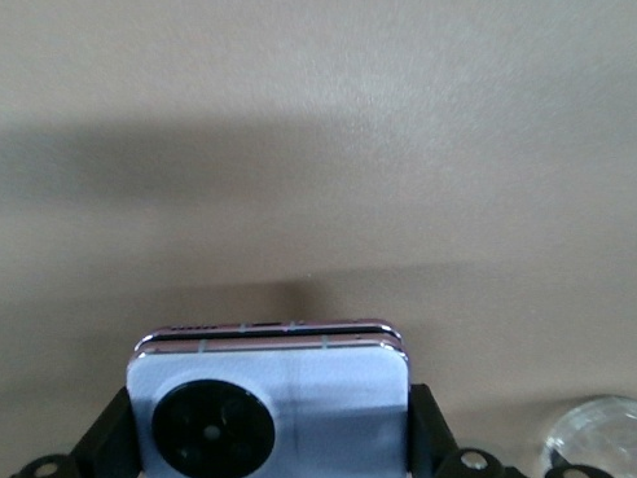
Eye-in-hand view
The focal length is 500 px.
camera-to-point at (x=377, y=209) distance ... 19.5 cm
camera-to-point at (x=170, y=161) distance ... 18.5 cm
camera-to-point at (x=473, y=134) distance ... 19.1 cm
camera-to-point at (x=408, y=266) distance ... 20.1 cm
